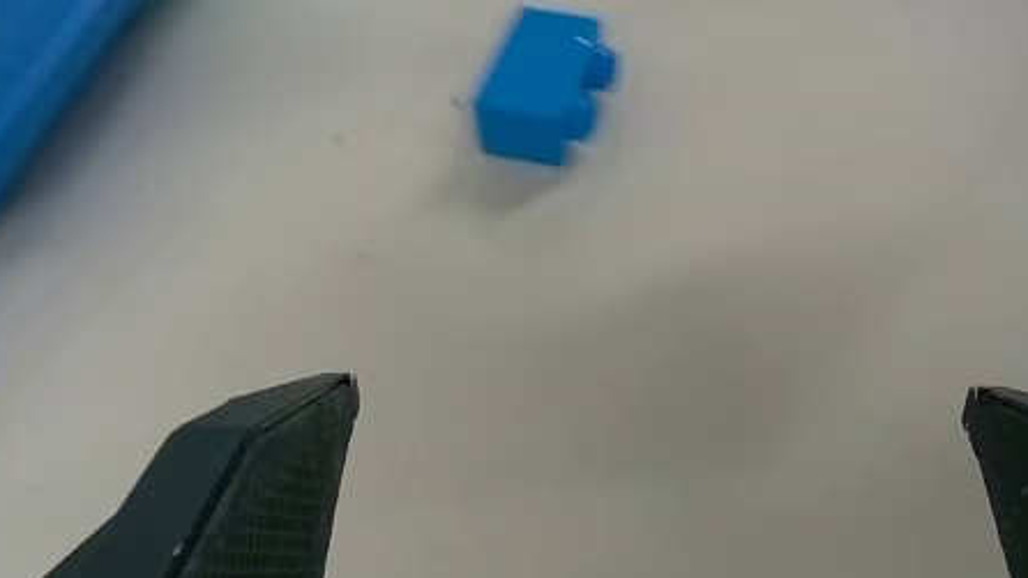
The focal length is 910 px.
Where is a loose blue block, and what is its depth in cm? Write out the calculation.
Position in the image: (545, 88)
Edges: (512, 158), (577, 15)
Span in the image = √((577 − 512)² + (158 − 15)²) = 157 px
True span ≈ 3.6 cm
Distance from the camera = focal length × true span / span in the image = 910 × 3.6 / 157 = 20.9 cm
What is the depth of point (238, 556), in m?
0.068
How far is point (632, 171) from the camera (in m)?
0.197
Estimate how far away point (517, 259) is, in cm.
18.8
